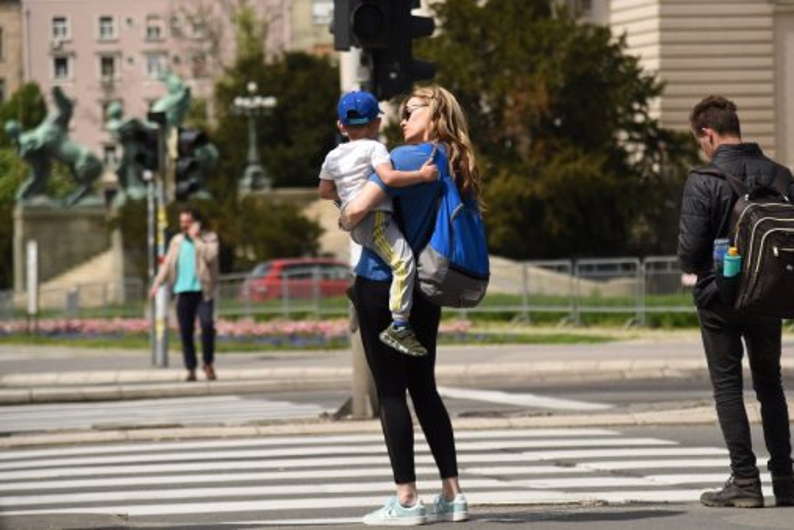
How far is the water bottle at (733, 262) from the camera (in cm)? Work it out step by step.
Edge pixels: (732, 246), (732, 277)
Actual size ≈ 14.1 cm
Size in the image = 277 − 246 = 31 px
Focal length ≈ 2250 px
Depth = focal length × actual size / size in the image = 2250 × 14.1 / 31 = 1023.4 cm
